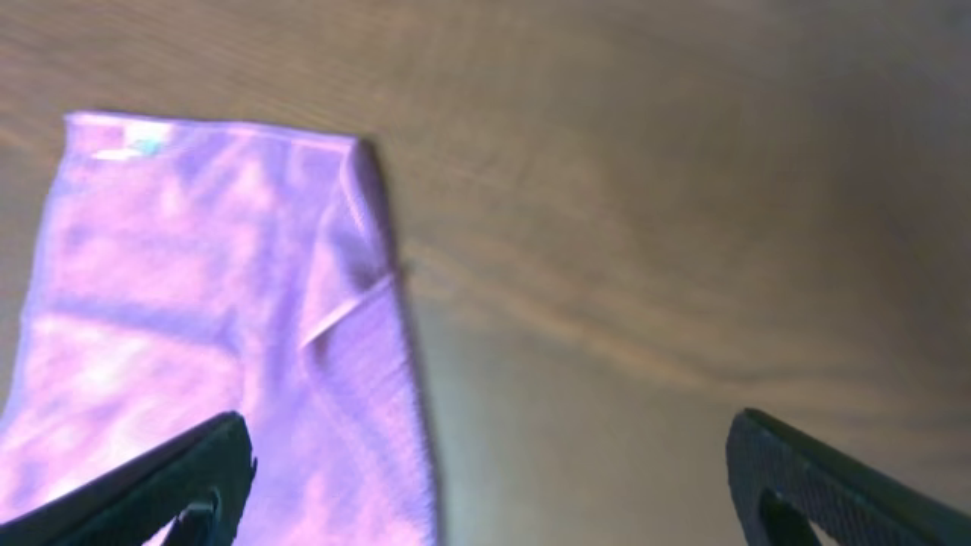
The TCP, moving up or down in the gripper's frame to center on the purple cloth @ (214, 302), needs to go 7 centimeters down.
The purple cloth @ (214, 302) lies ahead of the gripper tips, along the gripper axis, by 20 centimeters.
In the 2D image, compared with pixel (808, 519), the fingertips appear higher.
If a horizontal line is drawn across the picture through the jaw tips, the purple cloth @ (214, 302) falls above it.
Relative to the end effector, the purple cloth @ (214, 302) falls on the left.
